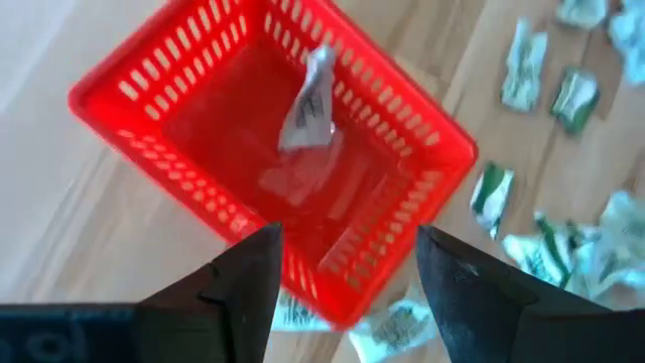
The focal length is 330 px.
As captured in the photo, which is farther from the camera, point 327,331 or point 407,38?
point 407,38

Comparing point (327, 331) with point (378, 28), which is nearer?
point (327, 331)

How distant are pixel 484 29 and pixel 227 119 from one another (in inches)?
7.70

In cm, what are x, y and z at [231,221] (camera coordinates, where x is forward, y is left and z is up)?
(14.8, 4.2, -1.6)

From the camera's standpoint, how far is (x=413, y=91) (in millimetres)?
160

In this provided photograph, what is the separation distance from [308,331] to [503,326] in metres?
0.151

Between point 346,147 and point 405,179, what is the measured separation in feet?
0.138

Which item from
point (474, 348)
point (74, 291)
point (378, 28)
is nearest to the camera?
point (474, 348)

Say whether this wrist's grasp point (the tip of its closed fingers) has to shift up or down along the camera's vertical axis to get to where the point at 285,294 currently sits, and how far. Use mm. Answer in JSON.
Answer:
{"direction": "down", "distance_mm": 44}

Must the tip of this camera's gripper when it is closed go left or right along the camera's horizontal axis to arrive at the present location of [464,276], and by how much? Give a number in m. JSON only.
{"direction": "right", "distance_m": 0.023}

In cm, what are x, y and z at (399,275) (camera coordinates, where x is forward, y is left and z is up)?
(21.1, -4.8, -5.9)

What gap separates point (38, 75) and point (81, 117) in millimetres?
83

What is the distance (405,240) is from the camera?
15.3 cm

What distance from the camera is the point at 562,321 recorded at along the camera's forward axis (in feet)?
0.165

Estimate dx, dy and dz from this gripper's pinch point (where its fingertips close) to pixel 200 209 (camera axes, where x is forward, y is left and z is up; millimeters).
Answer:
(27, 63, 9)

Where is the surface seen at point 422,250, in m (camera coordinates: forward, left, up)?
(0.105, -0.032, -0.021)

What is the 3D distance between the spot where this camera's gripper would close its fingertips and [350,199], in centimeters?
9.6

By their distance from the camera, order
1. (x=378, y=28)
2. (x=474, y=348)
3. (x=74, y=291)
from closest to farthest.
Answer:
(x=474, y=348) → (x=74, y=291) → (x=378, y=28)

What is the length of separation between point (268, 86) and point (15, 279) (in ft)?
0.552

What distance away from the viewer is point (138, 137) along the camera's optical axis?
14.7 cm

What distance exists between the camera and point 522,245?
222mm

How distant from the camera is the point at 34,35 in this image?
175 mm

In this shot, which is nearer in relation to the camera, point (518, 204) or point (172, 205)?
point (172, 205)

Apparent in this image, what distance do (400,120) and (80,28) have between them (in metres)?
0.186

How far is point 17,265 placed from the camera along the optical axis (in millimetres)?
167

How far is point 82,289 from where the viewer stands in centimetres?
17.2

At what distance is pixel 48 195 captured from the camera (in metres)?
0.172
